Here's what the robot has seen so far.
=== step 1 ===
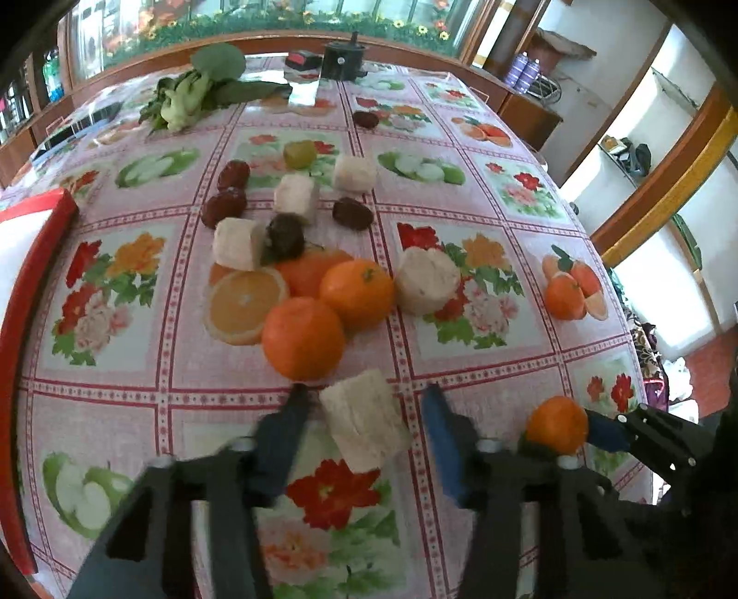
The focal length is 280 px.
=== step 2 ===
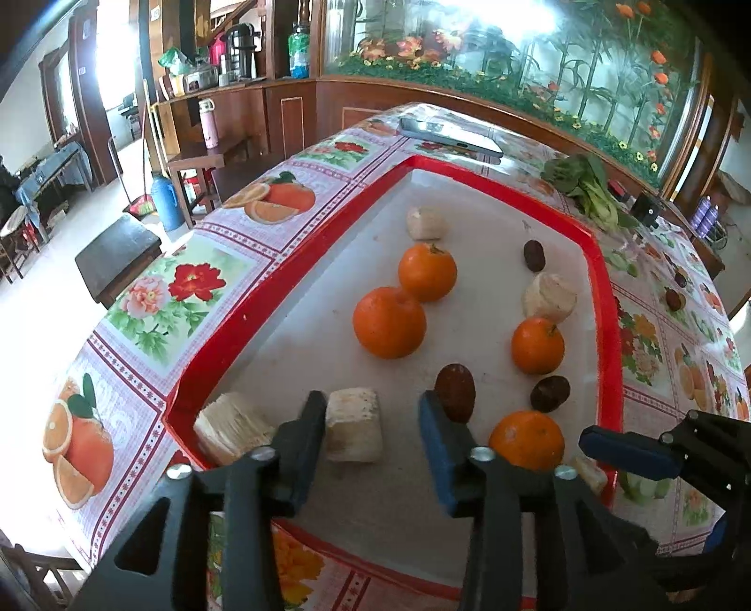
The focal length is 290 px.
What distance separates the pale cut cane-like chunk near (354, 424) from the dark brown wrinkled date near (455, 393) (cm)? 4.6 centimetres
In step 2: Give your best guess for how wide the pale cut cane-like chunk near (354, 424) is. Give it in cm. 2.1 centimetres
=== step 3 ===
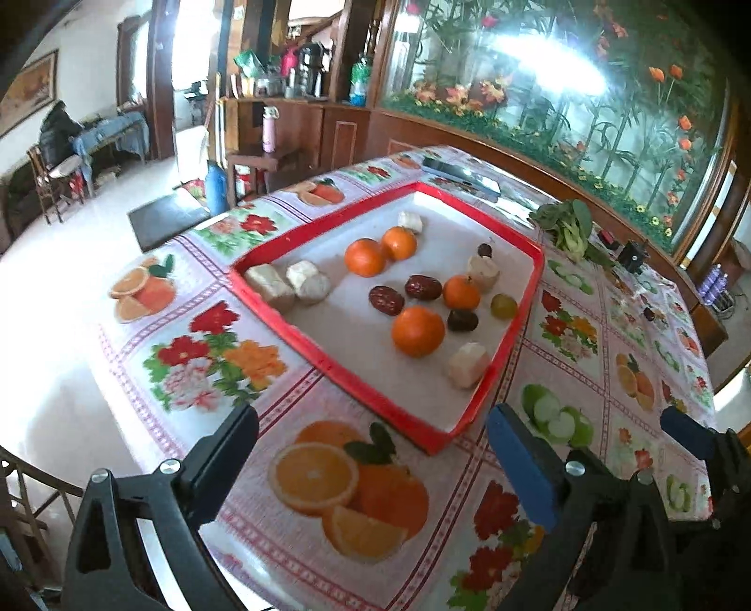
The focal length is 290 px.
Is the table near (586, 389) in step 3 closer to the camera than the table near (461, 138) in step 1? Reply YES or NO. YES
